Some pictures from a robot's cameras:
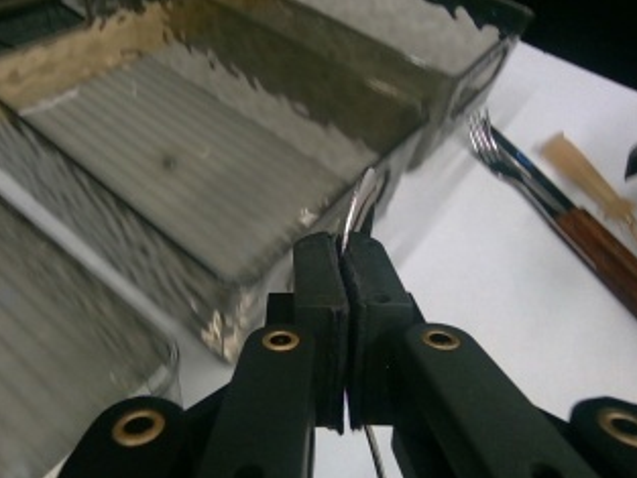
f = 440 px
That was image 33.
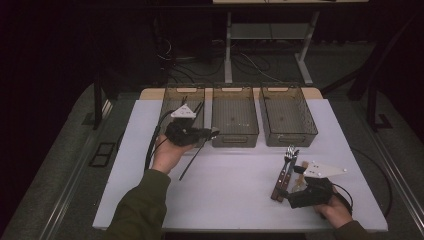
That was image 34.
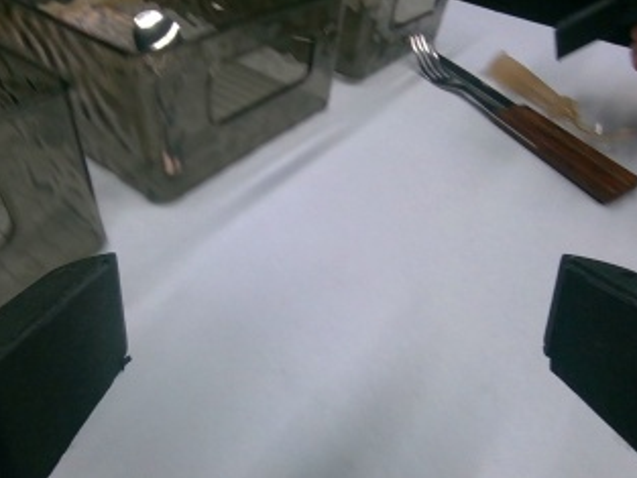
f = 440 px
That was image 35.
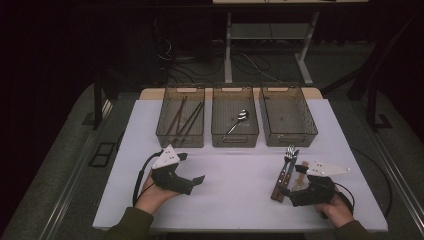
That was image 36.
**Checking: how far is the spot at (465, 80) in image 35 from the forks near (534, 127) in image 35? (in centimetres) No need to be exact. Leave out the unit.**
8

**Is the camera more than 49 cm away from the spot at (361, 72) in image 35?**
no

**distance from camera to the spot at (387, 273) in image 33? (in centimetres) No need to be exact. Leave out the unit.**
9

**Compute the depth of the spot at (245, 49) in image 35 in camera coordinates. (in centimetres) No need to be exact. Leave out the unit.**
20

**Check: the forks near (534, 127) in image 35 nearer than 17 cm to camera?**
no

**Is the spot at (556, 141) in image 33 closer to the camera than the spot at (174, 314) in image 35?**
no

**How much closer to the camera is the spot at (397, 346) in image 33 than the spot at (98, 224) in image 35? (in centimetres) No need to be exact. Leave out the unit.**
11

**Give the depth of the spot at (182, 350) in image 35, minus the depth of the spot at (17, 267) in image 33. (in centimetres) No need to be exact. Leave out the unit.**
-5

